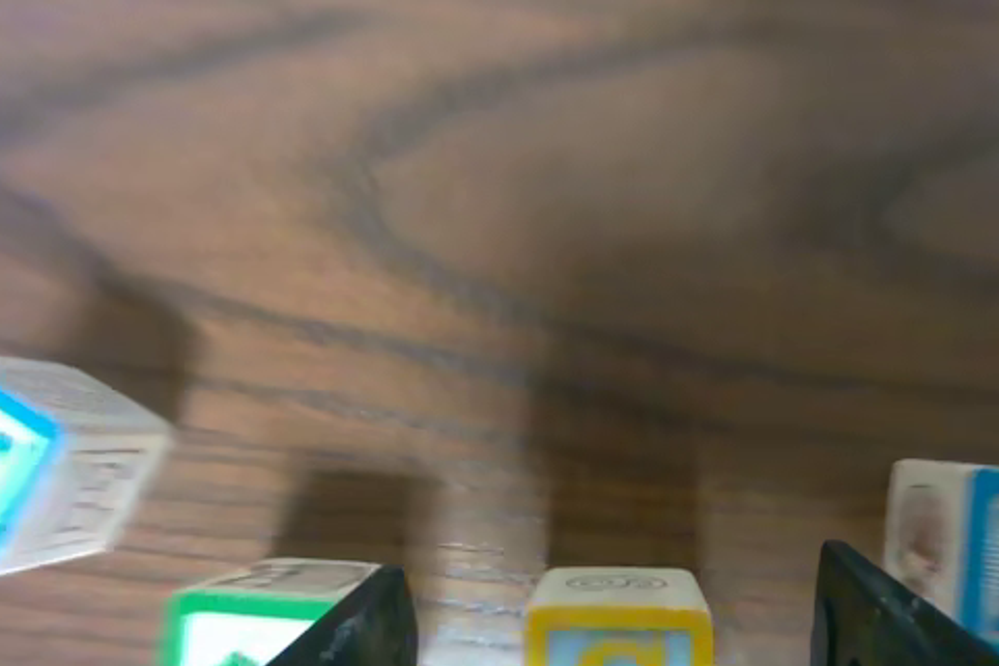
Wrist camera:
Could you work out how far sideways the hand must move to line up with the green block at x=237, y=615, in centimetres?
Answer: left 5.8 centimetres
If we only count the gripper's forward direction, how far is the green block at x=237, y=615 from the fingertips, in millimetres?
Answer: about 9 millimetres
